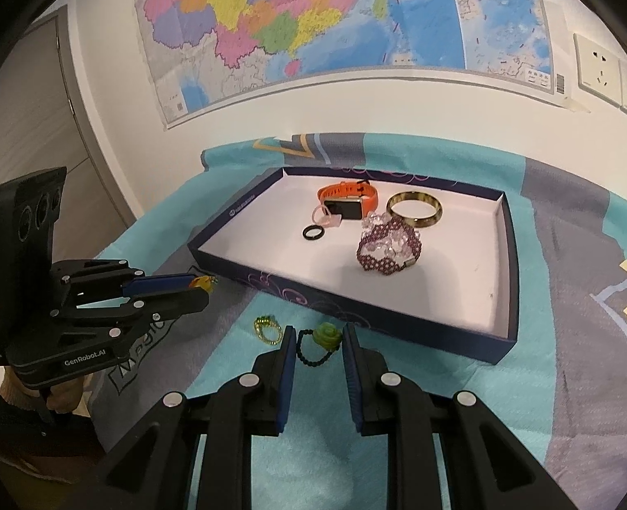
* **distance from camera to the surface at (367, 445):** 10.9 centimeters.
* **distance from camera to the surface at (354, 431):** 11.7 centimeters.
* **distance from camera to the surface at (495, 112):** 23.7 centimeters.
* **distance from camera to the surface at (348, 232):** 25.0 centimeters.
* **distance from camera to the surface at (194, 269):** 26.1 centimeters.
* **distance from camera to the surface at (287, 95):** 39.1 centimeters.
